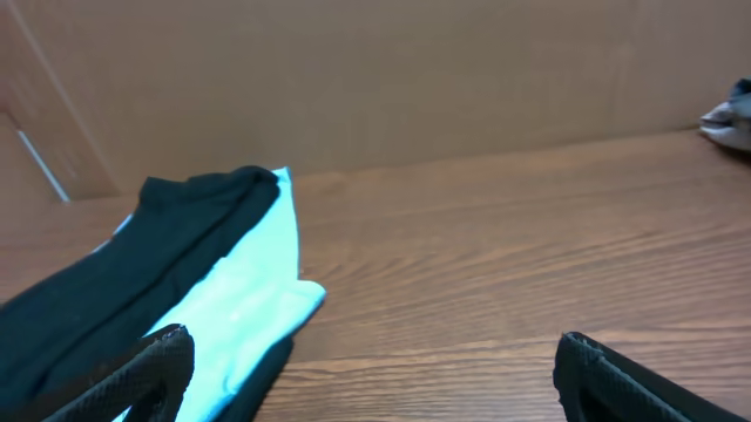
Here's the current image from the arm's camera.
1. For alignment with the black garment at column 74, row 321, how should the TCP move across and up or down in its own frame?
left by 26.5 centimeters and down by 16.0 centimeters
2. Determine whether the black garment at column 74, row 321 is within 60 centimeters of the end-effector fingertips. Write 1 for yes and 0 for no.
1
